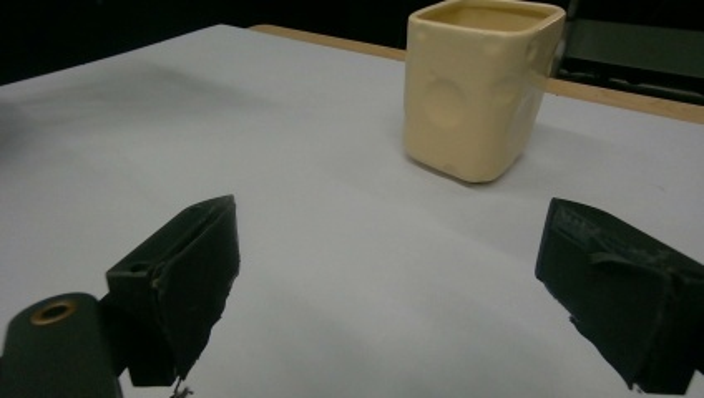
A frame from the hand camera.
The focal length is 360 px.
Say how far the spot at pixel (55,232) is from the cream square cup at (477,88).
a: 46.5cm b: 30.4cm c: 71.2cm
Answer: b
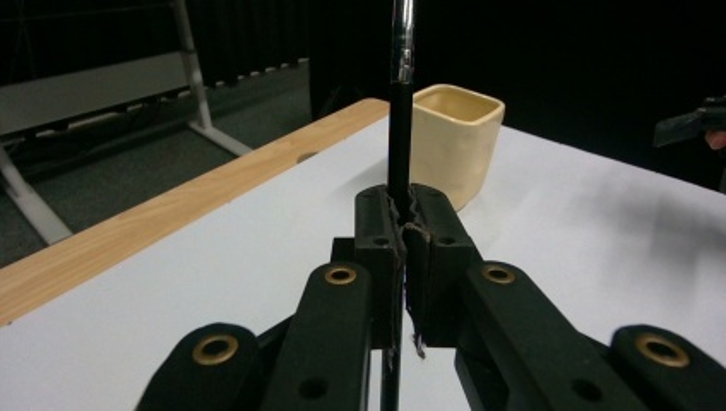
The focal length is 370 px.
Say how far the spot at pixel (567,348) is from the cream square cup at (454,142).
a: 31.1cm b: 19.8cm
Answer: a
